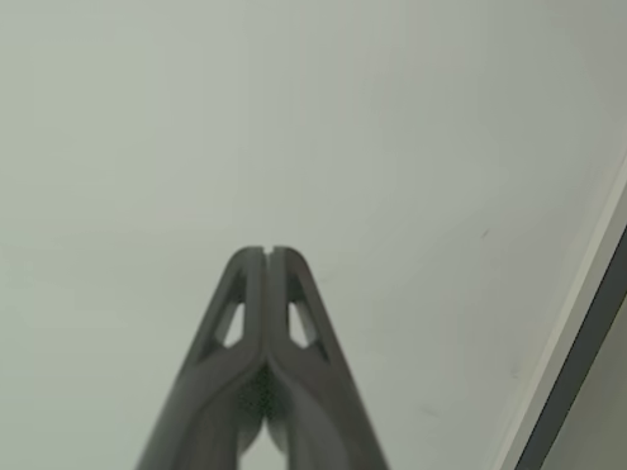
How far into the scene is the spot at (329, 60), counting from the camera? Round it. Tell me briefly.
Answer:
The scene depth at the spot at (329, 60) is 22 inches.
Please identify which of the spot at (18, 65) and the spot at (247, 199) is nearest the camera. Answer in a sentence.
Answer:
Of the spot at (18, 65) and the spot at (247, 199), the lower depth value goes to the spot at (18, 65).
Distance from camera: which is greater, the spot at (506, 25) or the spot at (507, 422)? Answer in a sentence.
Answer:
Checking the spot at (506, 25) against the spot at (507, 422), the farther from the camera turns out to be the spot at (507, 422).
In this picture, how far from the camera is the spot at (525, 127)? Round it. Answer in a sentence.
Answer:
The estimated depth of the spot at (525, 127) from the camera is 25 inches.
Range to the spot at (262, 153)? Round it. Answer in a sentence.
Answer:
The range from the camera to the spot at (262, 153) is 24 inches.
From the spot at (525, 127), how far is the spot at (18, 65)? Round it. Answer in a sentence.
Answer:
The segment joining the spot at (525, 127) and the spot at (18, 65) has a length of 19 inches.
